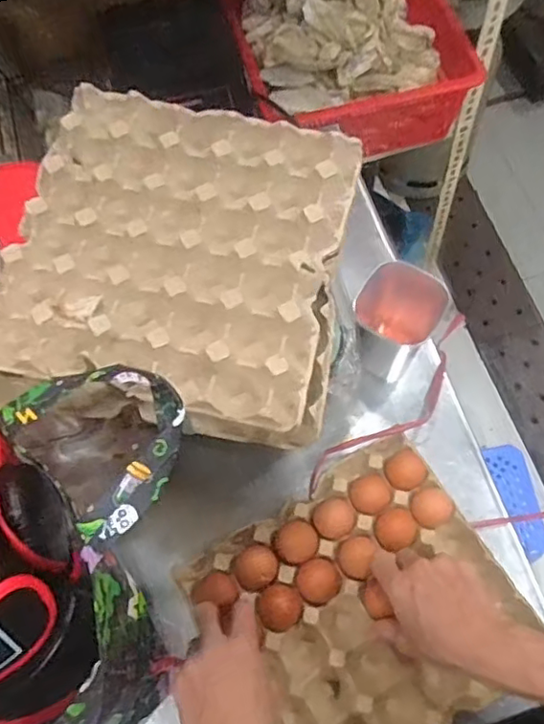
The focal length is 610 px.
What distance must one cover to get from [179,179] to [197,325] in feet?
0.50

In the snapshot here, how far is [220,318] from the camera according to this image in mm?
551

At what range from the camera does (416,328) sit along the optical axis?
2.390ft

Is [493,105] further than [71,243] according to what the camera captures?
Yes

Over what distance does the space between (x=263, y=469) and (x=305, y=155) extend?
0.34 meters

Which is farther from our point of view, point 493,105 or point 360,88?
point 493,105

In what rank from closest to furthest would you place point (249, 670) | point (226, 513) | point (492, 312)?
point (249, 670) → point (226, 513) → point (492, 312)

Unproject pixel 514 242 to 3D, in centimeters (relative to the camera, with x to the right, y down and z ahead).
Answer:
(69.1, -33.5, 172.3)

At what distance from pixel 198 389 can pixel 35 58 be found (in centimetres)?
91.5

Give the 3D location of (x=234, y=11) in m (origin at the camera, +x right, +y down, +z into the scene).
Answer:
(-0.061, -0.597, 1.118)

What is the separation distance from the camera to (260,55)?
109.9 cm

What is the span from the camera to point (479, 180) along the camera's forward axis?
1816 mm

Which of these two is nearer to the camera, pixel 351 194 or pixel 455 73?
pixel 351 194

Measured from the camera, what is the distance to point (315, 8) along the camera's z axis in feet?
3.65

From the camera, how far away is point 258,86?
3.459ft

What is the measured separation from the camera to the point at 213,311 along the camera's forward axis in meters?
0.55

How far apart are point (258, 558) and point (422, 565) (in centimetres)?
17.5

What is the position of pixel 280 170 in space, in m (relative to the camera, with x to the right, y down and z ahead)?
(0.009, -0.173, 0.577)

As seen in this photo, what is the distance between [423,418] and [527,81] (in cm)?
156.7

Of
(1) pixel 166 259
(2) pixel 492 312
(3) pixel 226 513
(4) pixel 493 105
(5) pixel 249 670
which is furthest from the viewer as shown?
(4) pixel 493 105

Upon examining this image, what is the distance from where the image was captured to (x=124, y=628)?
49.1 cm

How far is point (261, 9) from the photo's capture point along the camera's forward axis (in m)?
1.19

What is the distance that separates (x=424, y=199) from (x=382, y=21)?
0.69 metres
